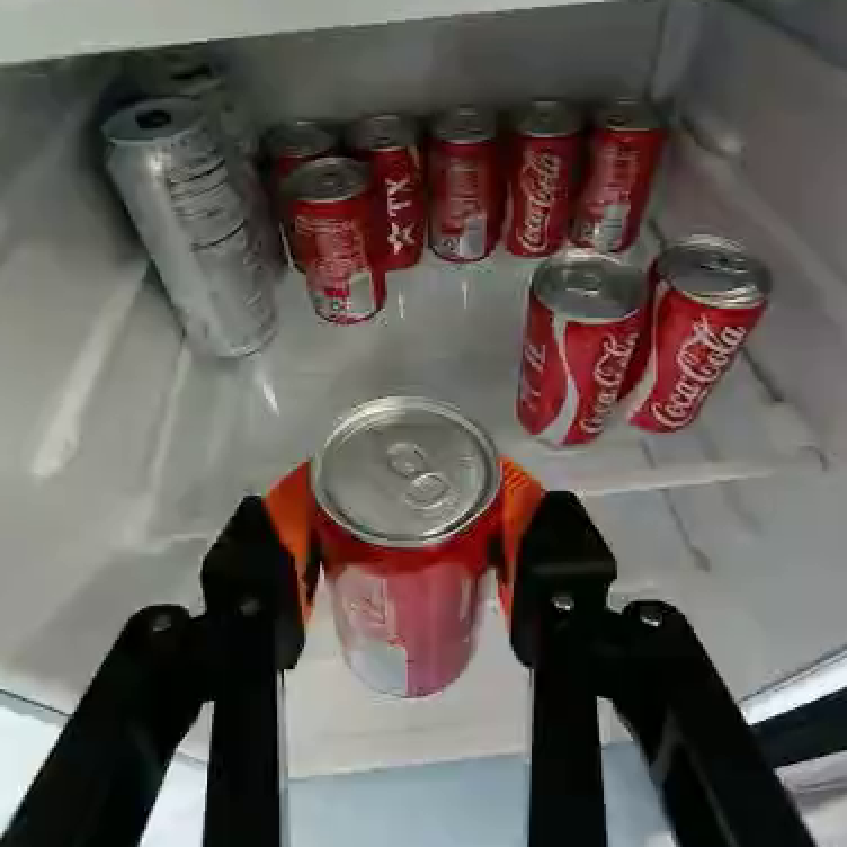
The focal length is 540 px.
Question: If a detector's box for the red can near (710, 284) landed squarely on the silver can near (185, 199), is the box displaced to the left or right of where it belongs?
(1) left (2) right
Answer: (1) left

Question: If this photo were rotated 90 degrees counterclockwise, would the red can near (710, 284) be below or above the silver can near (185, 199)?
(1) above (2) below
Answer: (1) above

